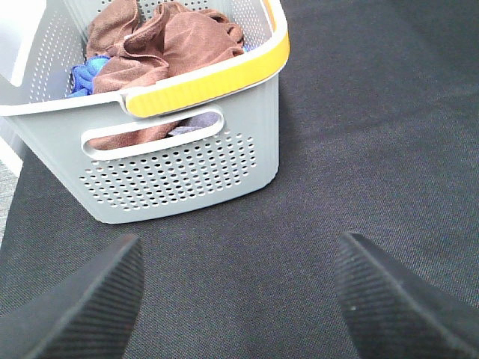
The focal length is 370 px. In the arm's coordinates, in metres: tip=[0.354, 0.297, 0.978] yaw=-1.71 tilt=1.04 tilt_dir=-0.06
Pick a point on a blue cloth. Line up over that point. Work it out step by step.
Blue cloth: pixel (84, 74)
Spot straight below the gripper: below the image
Error right in the image ≈ -0.220 m
Error up in the image ≈ 0.342 m
Image right, in the arm's axes = (cos(yaw), sin(yaw)) = (cos(-1.71), sin(-1.71)) = (-0.139, -0.990)
Image up, in the arm's axes = (-sin(yaw), cos(yaw)) = (0.990, -0.139)
Move = error right * image right + error up * image up = -0.220 * (-0.139, -0.990) + 0.342 * (0.990, -0.139) = (0.369, 0.170) m
Target = tip + move = (0.354, 0.297) + (0.369, 0.170) = (0.723, 0.467) m
Distance to move = sqrt(0.369^2 + 0.170^2) = 0.406 m
Lined up before the move (within 0.02 m)? 0.406 >= 0.02, so no
